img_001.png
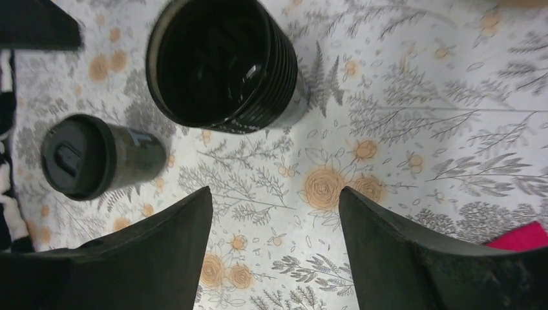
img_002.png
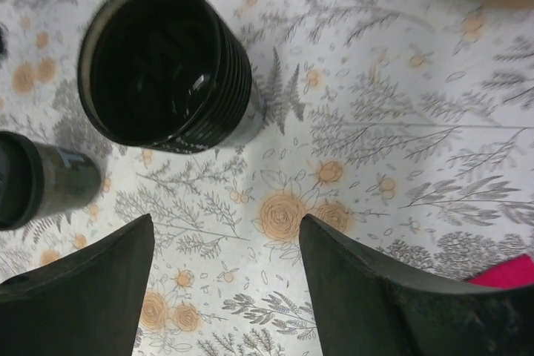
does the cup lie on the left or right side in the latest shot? Left
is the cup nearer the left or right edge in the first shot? Left
